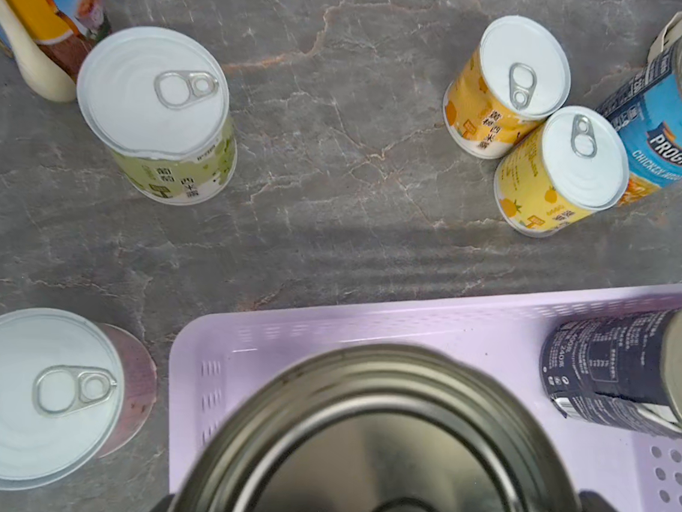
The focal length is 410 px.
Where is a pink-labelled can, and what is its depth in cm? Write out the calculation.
Position in the image: (41, 397)
Opposite edges: (0, 316), (76, 468)
Apparent size = √((76 - 0)² + (468 - 316)²) = 170 px
Real size ≈ 7.4 cm
Depth = focal length · real size / apparent size = 410 · 7.4 / 170 = 17.8 cm
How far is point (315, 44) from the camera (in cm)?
32.1
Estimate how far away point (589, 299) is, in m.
0.250
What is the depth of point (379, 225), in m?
0.308
